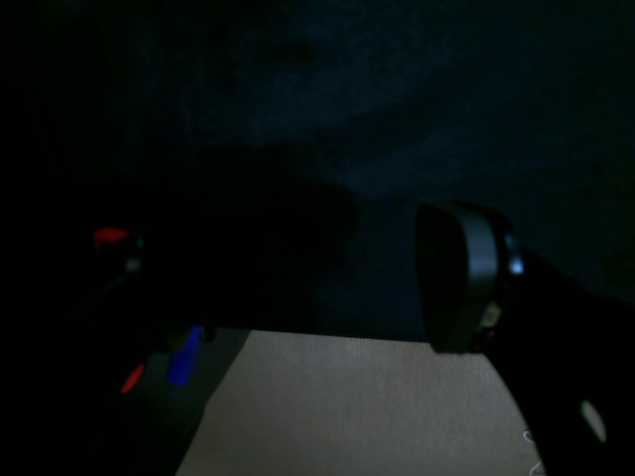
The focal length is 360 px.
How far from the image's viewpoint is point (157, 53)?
133 mm

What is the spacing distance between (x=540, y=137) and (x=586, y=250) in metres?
0.046

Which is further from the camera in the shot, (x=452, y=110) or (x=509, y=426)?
(x=509, y=426)

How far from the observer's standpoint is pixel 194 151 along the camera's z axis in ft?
0.481

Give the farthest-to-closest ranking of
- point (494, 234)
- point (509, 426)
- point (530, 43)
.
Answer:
1. point (509, 426)
2. point (530, 43)
3. point (494, 234)

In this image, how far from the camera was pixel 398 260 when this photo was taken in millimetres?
146

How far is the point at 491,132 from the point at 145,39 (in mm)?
127

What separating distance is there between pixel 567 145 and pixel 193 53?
0.431 feet

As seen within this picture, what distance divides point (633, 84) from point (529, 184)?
0.039 m

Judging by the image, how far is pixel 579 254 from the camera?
0.424ft

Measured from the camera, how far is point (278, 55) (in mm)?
123

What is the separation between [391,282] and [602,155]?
84mm

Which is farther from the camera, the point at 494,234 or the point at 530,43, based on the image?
the point at 530,43

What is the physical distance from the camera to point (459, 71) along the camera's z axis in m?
0.113

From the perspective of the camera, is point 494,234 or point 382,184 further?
point 382,184

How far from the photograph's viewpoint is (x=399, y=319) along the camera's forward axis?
0.519ft

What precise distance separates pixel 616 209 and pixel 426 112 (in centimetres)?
7.2

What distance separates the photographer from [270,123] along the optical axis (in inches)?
5.28

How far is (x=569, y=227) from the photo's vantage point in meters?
0.126

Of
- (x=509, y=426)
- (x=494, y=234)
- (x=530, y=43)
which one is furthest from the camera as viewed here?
(x=509, y=426)

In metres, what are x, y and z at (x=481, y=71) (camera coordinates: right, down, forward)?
(0.051, -0.052, 0.112)

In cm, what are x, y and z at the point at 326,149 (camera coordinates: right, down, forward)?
(0.3, -3.3, 13.3)

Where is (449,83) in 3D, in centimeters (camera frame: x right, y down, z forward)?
(4.2, -4.9, 11.5)
